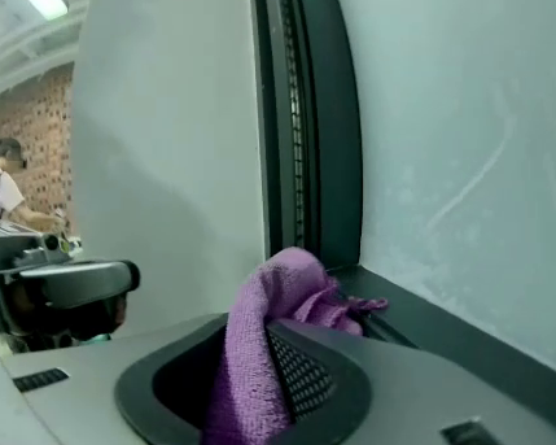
[request] The cloth at (258, 371): less than 5 cm from camera?
[reply] no
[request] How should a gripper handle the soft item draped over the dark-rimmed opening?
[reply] It should pinch a raised fold of the fabric and lift it slowly so that it does not snag on the rim.
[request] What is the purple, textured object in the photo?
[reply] It is a piece of cloth that resembles a small towel.
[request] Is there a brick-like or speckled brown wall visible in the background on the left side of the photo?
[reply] Yes, a brown, speckled wall is visible in the background on the left.
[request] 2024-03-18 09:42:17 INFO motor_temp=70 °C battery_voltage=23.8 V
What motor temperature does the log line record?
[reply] The log line records a motor temperature of 70 °C.
